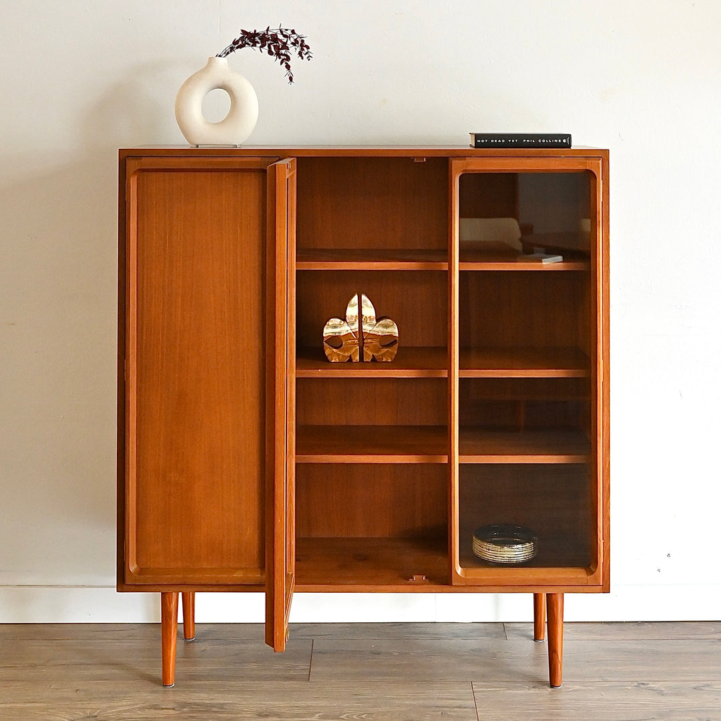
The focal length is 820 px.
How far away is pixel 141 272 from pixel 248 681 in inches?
42.1

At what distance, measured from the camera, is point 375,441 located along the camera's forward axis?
7.16 ft

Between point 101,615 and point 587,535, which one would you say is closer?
point 587,535

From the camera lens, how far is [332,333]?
85.0 inches

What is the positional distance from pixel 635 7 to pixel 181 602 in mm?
2123

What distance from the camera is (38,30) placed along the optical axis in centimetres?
229

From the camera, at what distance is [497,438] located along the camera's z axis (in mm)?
2049

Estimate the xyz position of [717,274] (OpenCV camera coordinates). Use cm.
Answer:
(103, -25, 235)

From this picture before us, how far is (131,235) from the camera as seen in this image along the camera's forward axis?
185 cm

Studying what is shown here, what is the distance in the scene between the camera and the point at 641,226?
7.68 feet

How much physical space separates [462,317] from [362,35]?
0.90m

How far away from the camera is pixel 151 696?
2023mm

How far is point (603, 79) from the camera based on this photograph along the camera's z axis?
7.55ft

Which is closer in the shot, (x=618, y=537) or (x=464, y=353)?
(x=464, y=353)

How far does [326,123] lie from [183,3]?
20.4 inches

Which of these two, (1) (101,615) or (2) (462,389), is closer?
(2) (462,389)

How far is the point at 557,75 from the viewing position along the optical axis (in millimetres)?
2305

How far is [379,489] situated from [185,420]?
2.36 feet

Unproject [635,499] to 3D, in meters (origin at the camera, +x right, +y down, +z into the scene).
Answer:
(0.81, 0.41, 2.40)

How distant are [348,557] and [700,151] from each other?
4.94ft

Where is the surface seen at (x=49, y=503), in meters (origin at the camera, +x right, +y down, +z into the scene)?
(-0.92, 0.42, 2.41)
